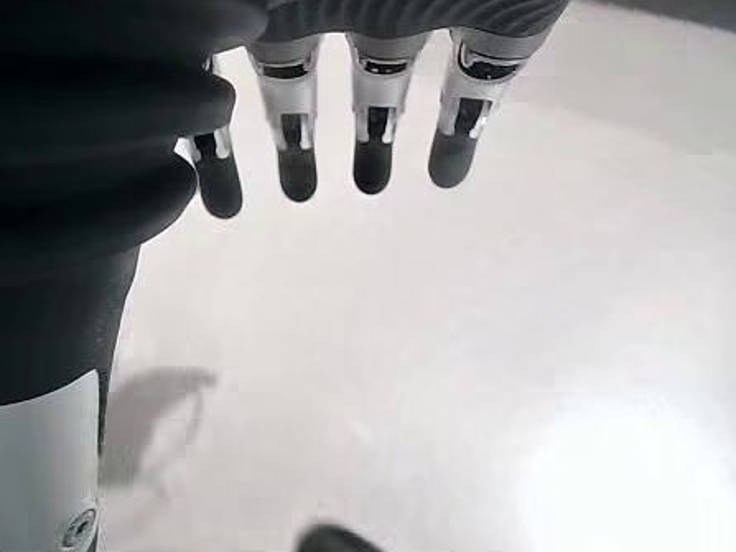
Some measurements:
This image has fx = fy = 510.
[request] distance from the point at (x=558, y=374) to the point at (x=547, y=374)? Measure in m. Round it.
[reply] 0.01
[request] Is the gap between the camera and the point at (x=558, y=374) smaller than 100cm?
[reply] Yep
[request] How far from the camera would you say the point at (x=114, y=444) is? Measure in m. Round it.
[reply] 0.53
